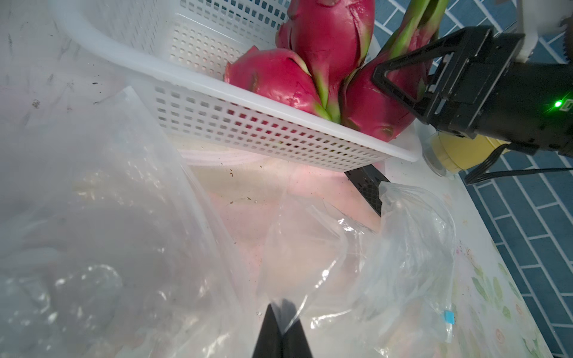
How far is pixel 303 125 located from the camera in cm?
17.4

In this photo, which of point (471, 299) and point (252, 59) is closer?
point (252, 59)

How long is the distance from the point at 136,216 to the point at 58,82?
0.140m

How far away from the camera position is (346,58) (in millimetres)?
208

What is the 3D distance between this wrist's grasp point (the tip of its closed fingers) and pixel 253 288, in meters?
0.114

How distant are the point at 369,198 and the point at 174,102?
29.2cm

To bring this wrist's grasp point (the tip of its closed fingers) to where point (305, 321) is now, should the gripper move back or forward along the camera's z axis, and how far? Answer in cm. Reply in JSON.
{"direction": "forward", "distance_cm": 11.6}

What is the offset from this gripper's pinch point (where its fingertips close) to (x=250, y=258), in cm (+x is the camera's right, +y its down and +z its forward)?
(-3.1, 1.5, 11.3)

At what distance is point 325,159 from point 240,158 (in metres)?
0.112

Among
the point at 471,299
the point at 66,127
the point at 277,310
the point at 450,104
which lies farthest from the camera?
the point at 471,299

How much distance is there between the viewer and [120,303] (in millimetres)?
152

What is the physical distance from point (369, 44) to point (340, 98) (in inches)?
2.12

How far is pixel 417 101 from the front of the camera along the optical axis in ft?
0.559

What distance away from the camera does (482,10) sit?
0.459 metres

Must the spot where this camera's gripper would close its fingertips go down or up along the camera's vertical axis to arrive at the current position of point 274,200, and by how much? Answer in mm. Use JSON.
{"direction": "up", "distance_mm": 40}

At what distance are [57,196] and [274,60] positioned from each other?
0.693ft

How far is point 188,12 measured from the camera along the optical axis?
0.928ft

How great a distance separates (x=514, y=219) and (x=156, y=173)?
0.797 m

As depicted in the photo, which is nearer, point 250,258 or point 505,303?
point 250,258

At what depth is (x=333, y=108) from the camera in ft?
0.730

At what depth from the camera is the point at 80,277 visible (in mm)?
146

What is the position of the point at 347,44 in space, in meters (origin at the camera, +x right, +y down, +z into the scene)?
(0.067, -0.138, 0.201)

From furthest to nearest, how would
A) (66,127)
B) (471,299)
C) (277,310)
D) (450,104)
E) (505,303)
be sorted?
(505,303) > (471,299) > (66,127) > (450,104) > (277,310)

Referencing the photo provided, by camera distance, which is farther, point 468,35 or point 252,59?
point 252,59

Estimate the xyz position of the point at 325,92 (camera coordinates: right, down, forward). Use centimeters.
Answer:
(4.8, -9.9, 21.4)

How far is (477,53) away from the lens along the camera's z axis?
13.0 centimetres

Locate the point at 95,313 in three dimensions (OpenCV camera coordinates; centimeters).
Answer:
(-13.3, 8.2, 14.3)
